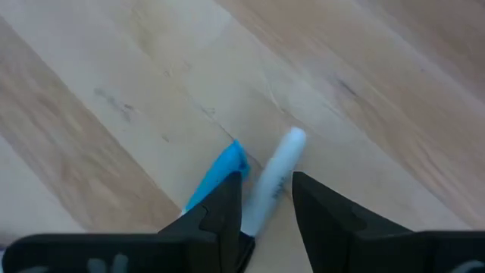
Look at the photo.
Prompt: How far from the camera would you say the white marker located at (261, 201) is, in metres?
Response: Around 0.109 m

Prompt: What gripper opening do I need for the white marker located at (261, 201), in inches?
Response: Around 0.4 in

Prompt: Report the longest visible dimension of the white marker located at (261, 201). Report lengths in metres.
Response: Around 0.052 m

